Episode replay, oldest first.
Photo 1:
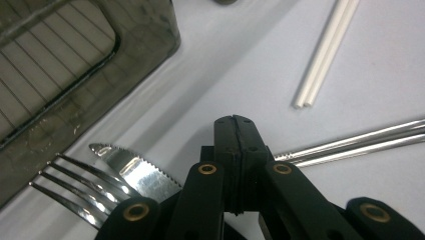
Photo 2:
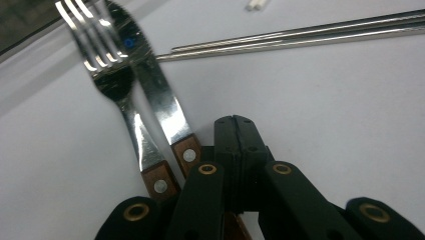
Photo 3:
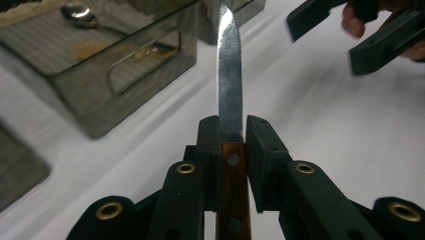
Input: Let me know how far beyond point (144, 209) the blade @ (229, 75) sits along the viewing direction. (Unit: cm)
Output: 4.2
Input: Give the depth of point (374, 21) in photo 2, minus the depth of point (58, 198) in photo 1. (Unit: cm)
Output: 2.8
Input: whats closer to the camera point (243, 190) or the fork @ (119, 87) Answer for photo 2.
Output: point (243, 190)
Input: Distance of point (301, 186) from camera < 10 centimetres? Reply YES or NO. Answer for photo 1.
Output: YES.
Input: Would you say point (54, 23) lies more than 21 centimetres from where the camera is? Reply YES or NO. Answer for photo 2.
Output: NO.
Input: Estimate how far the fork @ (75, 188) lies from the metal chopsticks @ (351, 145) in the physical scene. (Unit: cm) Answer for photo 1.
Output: 14.0
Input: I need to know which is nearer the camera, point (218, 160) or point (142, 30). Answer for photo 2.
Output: point (218, 160)
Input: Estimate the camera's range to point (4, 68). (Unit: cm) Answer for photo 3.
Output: 23.9
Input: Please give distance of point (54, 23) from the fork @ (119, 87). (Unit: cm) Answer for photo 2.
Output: 6.3
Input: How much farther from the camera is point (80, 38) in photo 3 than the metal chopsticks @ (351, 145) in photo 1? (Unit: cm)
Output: 17.3
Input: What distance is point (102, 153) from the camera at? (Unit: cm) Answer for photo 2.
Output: 11.2
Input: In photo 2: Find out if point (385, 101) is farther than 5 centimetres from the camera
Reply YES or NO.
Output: YES.
